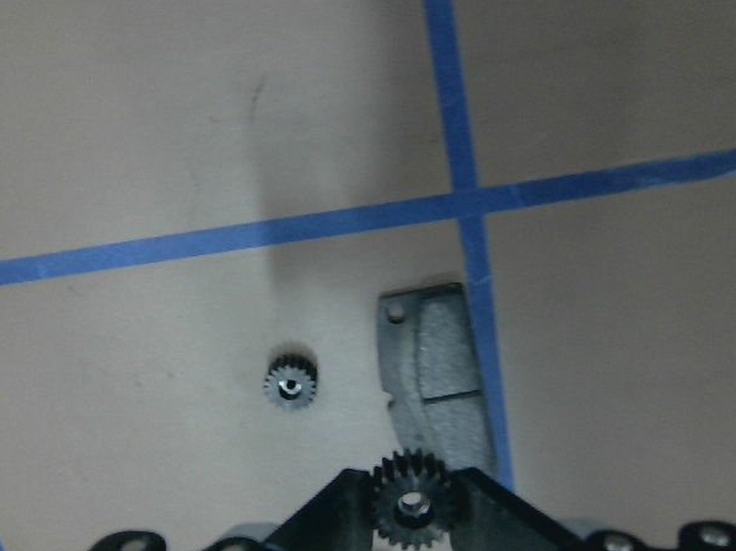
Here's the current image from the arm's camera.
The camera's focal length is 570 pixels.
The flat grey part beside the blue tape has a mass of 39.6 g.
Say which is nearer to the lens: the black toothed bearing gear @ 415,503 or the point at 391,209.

the black toothed bearing gear @ 415,503

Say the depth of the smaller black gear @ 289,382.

23.6 centimeters

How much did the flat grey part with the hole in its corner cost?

The photo doesn't show what that part cost, so I can't tell.

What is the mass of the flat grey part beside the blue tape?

The flat grey part has a mass of 39.6 g.

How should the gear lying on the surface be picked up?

Grip it gently from opposite sides, avoiding damage to the teeth.

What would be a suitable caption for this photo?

A gripper holds a toothed gear above a pale surface marked with crossing blue tape, near another gear and a flat grey part.

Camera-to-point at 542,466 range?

25.2 centimeters

